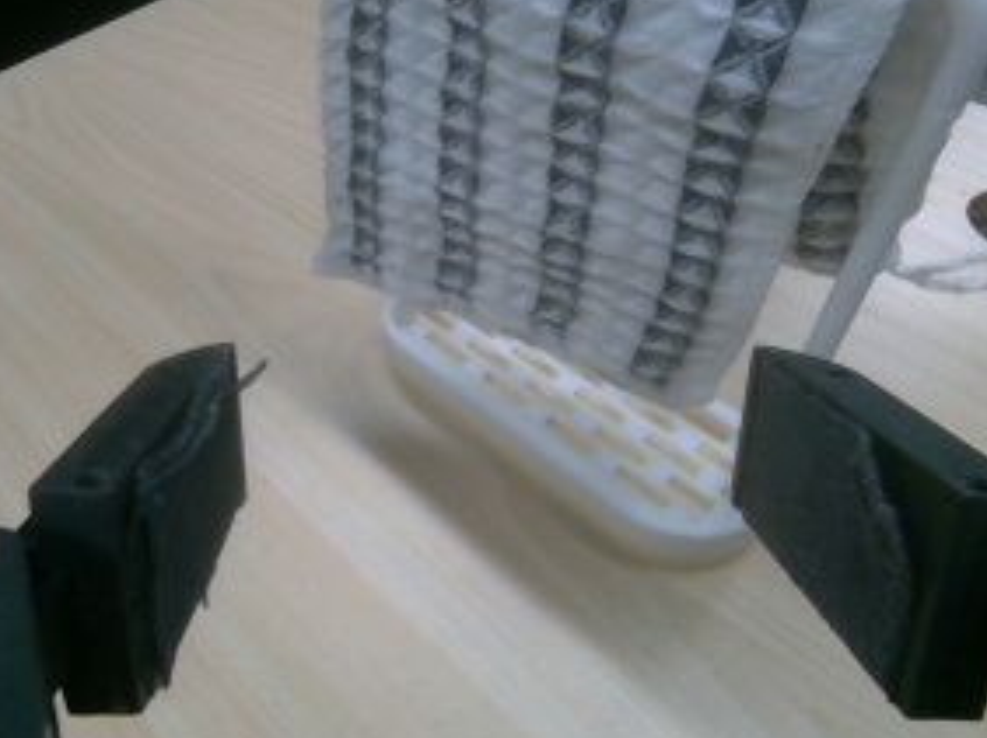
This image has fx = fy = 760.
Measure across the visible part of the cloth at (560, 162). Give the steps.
Physical size ≈ 14.8 cm
Edges: (327, 162), (862, 162)
Apparent size = 862 - 327 = 535 px
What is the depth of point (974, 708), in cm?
7.0
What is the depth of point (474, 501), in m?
0.277
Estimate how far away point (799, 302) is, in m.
0.326
